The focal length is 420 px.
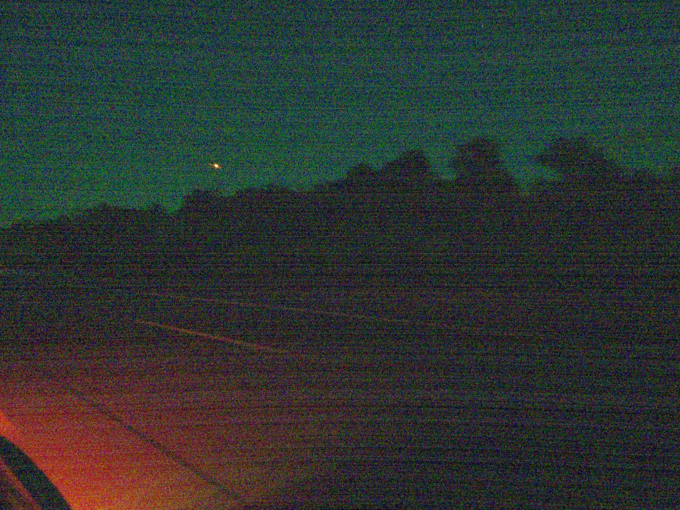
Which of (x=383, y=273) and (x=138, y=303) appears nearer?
(x=383, y=273)

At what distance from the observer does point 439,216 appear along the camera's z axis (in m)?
73.2

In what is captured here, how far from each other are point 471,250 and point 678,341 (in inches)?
1153

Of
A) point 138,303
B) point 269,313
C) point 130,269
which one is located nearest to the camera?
point 269,313

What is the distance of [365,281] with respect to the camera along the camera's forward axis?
1206 cm

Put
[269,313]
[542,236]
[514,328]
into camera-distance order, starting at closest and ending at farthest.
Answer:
[514,328]
[269,313]
[542,236]

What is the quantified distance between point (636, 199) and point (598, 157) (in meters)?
8.42

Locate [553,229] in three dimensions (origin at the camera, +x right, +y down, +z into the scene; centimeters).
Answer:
(2465, -284, 4778)

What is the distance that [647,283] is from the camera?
7.55 metres

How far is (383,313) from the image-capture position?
11051 millimetres

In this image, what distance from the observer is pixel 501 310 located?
9171 mm

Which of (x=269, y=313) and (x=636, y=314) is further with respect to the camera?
(x=269, y=313)

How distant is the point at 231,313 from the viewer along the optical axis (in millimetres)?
11869

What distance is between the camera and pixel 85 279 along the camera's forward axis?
93.9 ft

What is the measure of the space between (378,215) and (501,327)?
210 feet

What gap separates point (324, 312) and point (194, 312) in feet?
12.2

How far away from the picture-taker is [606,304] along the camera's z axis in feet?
25.6

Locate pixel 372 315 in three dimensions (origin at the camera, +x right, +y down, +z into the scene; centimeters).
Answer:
(81, 147, 1060)

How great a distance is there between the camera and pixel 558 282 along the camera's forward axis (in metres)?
8.58

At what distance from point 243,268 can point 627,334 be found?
13186 mm

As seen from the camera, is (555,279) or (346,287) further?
(346,287)

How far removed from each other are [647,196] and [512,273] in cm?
6828

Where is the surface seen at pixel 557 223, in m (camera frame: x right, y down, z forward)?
(25.42, -3.54, 48.39)
